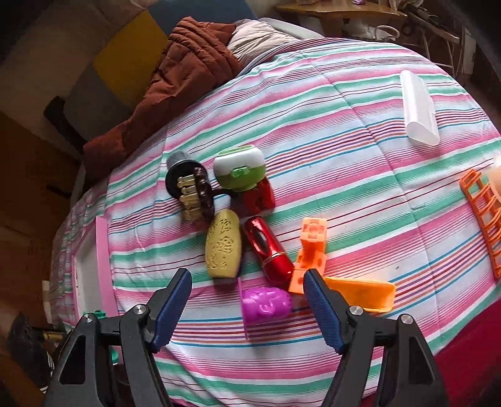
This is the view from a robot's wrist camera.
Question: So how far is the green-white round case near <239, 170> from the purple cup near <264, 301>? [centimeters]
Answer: 11.6 cm

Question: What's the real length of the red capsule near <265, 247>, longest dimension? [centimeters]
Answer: 7.9 cm

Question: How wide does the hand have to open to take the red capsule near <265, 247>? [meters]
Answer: 0.025 m

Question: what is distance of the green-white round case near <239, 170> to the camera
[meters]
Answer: 0.170 m

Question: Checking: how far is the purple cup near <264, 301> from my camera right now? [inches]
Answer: 5.8 in

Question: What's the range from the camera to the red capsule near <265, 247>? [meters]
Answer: 0.176 m

